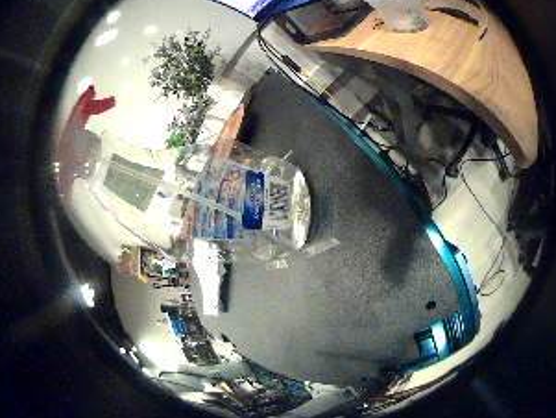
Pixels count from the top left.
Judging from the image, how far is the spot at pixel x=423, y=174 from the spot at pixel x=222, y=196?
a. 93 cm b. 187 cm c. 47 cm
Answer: a
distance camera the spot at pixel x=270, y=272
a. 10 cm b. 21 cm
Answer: b
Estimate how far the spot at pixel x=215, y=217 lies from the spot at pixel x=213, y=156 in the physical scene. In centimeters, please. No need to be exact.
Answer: 4 cm
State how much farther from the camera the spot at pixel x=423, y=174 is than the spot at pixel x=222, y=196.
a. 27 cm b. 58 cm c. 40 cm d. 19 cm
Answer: c
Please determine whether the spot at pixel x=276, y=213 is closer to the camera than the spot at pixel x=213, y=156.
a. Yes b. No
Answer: b
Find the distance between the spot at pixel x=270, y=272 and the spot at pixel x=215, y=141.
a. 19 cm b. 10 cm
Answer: a
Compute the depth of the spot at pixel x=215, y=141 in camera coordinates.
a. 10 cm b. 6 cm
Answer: a
